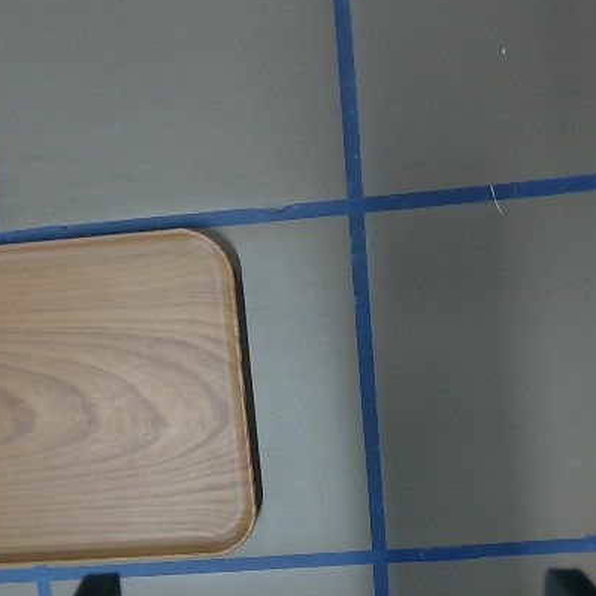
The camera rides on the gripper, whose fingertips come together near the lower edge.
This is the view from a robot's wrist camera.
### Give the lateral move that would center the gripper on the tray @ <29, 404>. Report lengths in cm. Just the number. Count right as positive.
-18.3

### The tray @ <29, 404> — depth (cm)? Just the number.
47.9

